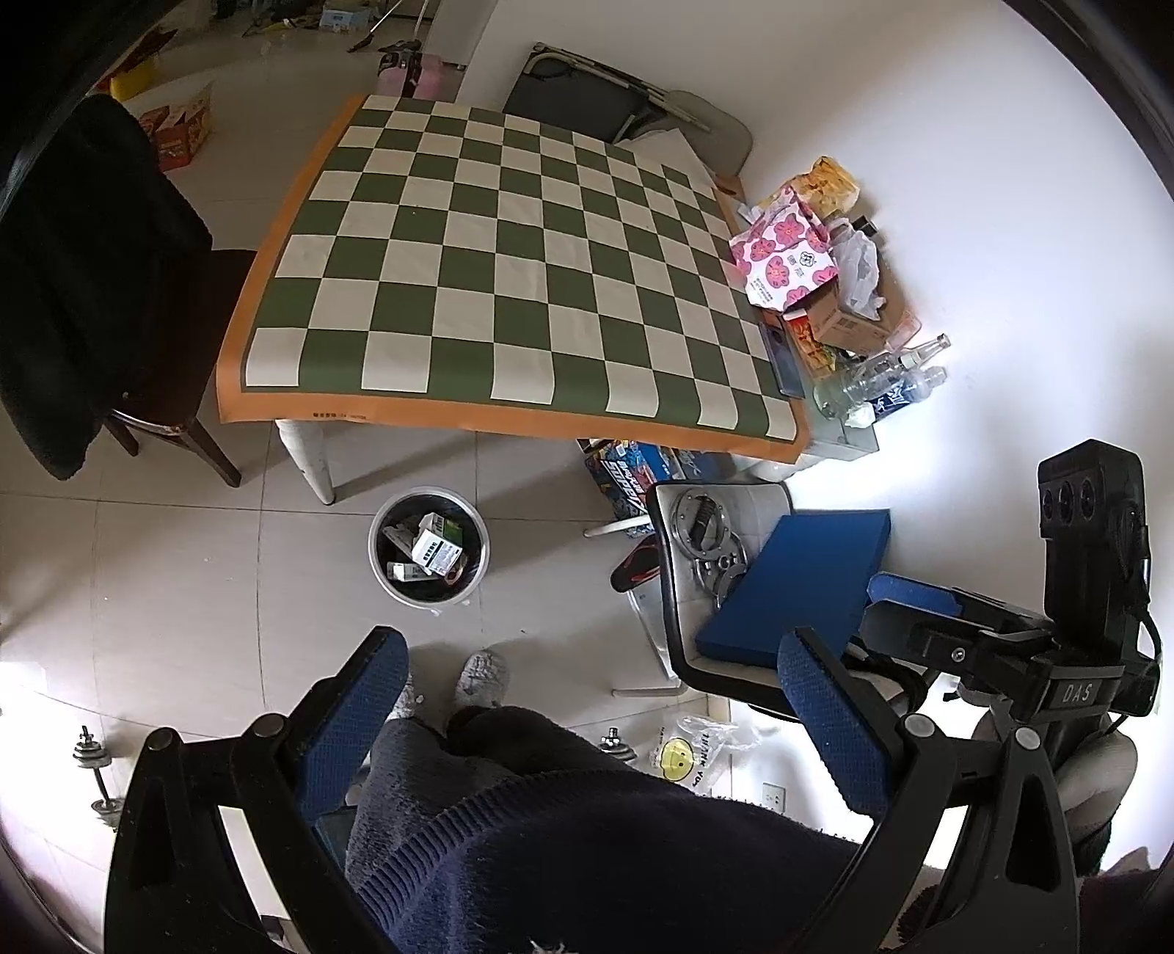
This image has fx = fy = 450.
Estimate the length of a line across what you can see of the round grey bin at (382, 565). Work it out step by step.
Real span ≈ 24.8 cm
Opposite edges: (411, 489), (446, 604)
Span in pixels = sqrt((446 - 411)^2 + (604 - 489)^2) = 120 px
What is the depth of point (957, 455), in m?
0.701
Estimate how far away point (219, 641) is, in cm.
79.1
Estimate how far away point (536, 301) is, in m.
0.552
